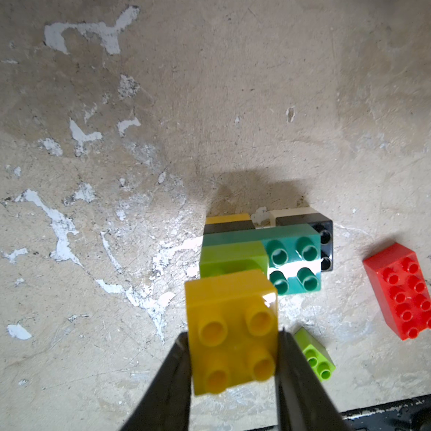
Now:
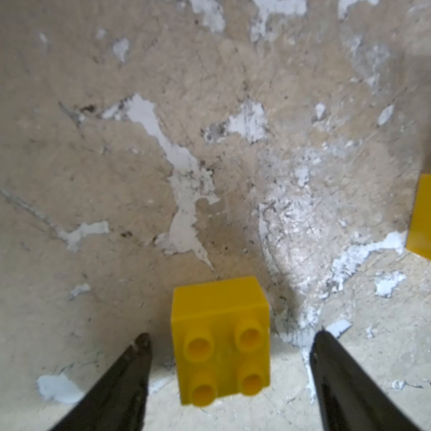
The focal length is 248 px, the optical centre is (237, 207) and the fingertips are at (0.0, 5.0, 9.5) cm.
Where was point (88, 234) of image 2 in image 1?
[18, 254]
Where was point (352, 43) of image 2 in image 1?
[131, 146]
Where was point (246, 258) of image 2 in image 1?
[100, 260]
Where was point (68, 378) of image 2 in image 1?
[21, 326]
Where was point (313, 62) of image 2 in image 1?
[112, 159]
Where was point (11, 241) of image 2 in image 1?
out of view
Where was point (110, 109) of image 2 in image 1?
[17, 197]
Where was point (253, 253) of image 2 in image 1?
[104, 257]
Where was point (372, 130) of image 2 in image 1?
[156, 186]
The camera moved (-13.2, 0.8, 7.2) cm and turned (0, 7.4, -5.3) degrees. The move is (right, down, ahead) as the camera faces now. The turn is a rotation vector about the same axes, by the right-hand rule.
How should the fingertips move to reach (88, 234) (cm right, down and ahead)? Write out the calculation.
In image 1: (18, 254)
Lens distortion: small
Without the rotation = (18, 254) rotated by (0, -7.4, 5.3) degrees = (-51, 236)
Shift in x = -51 − 88 = -139 px
Pixels from centre = -51 − 237 = -288 px
Depth = (focal length × move right − pixels from centre × move ahead) / shift = (248 × (-13.2) − (-288) × 7.2) / (-139) = (-3273.6 − (-2073.6)) / (-139) = -1200 / (-139) = 8.6 cm
Right of the camera = (x − centre x) × depth / focal length = (88 − 237) × 8.6 / 248 = -5.2 cm
Down from the camera = (y − centre y) × depth / focal length = (234 − 207) × 8.6 / 248 = 0.9 cm
From the fingertips = (right, down, depth) − fingertips = (-5.2, 0.9, 8.6) − (0.0, 5.0, 9.5) = (-5.2, -4.1, -0.9) cm
Between the fingers? no
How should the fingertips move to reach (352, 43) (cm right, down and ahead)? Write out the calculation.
In image 1: (131, 146)
Lens distortion: small
Without the rotation = (131, 146) rotated by (0, -7.4, 5.3) degrees = (97, 130)
Shift in x = 97 − 352 = -255 px
Pixels from centre = 97 − 237 = -140 px
Depth = (focal length × move right − pixels from centre × move ahead) / shift = (248 × (-13.2) − (-140) × 7.2) / (-255) = (-3273.6 − (-1008)) / (-255) = -2265.6 / (-255) = 8.9 cm
Right of the camera ≈ 4.1 cm
Down from the camera ≈ -5.5 cm
From the fingertips = (right, down, depth) − fingertips = (4.1, -5.5, 8.9) − (0.0, 5.0, 9.5) = (4.1, -10.5, -0.6) cm
Between the fingers? no
